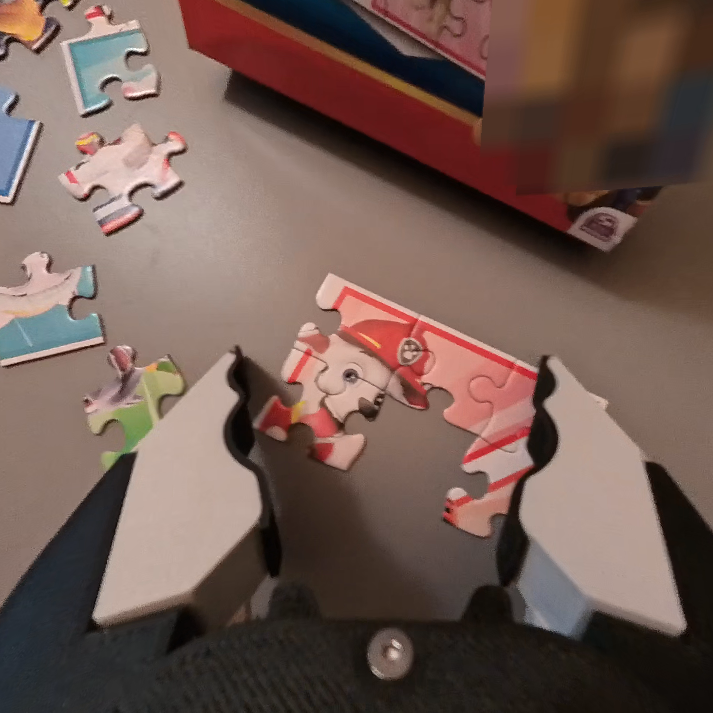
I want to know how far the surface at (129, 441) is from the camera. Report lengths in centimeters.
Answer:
15.1
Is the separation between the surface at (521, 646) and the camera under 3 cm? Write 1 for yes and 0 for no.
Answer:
0
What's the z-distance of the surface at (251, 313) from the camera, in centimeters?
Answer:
15.9
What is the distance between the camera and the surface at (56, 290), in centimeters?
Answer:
16.6
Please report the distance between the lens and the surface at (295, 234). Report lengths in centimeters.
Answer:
16.5
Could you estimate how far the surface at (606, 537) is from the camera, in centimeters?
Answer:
6.3
